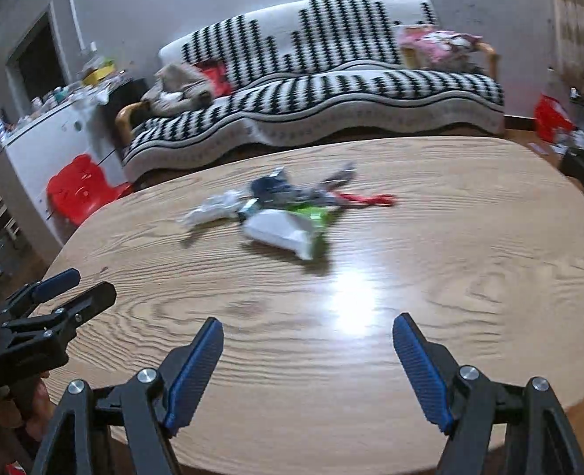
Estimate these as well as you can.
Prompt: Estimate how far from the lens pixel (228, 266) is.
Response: 12.8 inches

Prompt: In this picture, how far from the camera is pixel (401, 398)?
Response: 6.7 inches

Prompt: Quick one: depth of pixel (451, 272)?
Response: 9.5 inches

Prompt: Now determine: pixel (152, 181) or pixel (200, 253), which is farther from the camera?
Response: pixel (152, 181)

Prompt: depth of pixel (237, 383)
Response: 8.3 inches

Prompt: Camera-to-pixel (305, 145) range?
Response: 37.0 inches

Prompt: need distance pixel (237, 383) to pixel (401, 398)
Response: 5.5 inches

